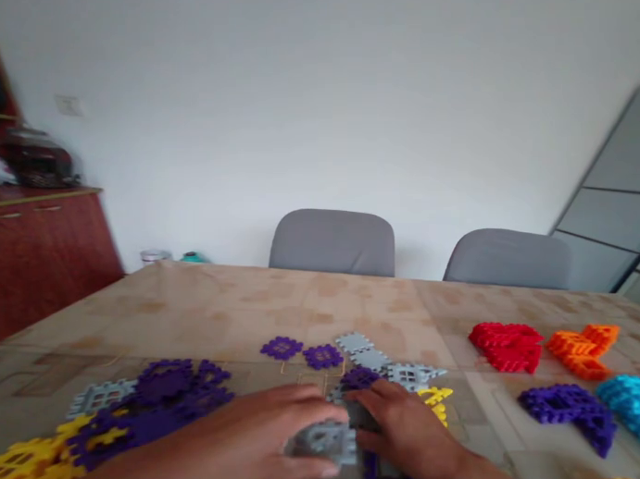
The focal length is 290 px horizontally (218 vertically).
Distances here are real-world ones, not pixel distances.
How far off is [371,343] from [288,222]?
63.3 cm

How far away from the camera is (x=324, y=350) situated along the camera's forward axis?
434 mm

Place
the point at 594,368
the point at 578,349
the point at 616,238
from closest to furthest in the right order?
the point at 594,368, the point at 578,349, the point at 616,238

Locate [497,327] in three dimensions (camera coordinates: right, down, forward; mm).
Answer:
(312, 204, 450)

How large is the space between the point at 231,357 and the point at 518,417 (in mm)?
404

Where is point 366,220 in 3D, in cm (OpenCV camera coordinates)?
(15.5, -8.2, 95.7)

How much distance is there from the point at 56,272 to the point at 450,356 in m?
1.76

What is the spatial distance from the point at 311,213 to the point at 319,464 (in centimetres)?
84.9

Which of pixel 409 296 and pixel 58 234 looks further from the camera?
pixel 58 234

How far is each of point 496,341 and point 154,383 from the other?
50.2 centimetres

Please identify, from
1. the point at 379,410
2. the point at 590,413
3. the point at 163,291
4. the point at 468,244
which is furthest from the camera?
the point at 468,244

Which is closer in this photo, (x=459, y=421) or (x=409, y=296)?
(x=459, y=421)

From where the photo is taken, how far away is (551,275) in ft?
2.86

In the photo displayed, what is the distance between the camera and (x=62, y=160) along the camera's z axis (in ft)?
5.05

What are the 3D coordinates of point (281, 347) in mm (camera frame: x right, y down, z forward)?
(-59, 222, 441)

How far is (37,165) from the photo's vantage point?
4.899ft

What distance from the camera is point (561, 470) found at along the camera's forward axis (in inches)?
8.99

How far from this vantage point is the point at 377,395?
285mm

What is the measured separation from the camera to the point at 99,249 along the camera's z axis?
67.38 inches

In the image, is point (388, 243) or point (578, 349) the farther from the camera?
point (388, 243)

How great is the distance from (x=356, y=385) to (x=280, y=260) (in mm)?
703

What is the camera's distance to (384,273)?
0.98 m

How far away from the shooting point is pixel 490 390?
34.7cm
